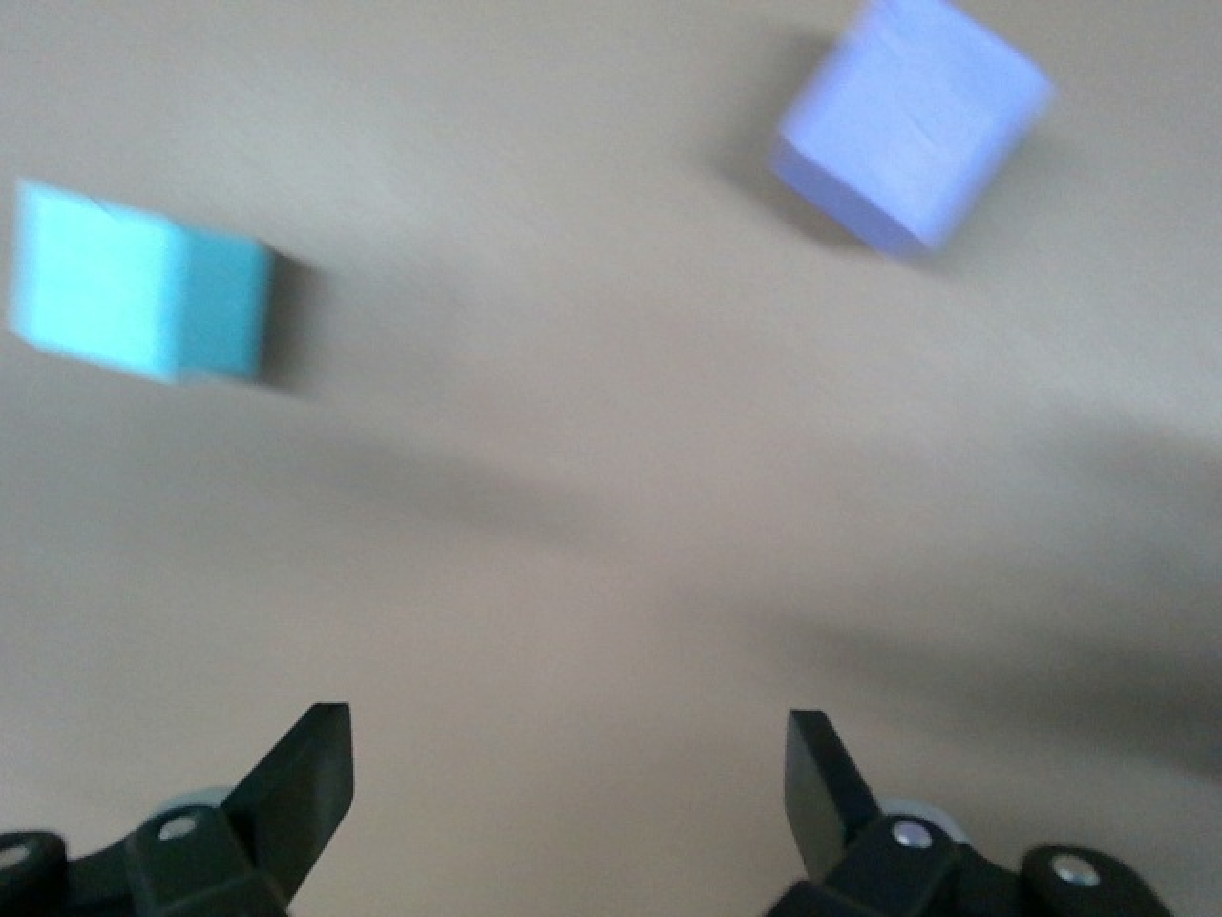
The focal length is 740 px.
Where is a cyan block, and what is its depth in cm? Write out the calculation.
Position in the image: (121, 287)
Edge pixels: (115, 366), (155, 215)
Size in pixels = sqrt((155 - 115)^2 + (366 - 215)^2) = 156 px
True size: about 6.0 cm
Depth = focal length * true size / size in pixels = 740 * 6.0 / 156 = 28.5 cm
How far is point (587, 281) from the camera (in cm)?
31.9
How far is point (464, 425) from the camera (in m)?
0.336
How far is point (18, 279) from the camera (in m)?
0.344
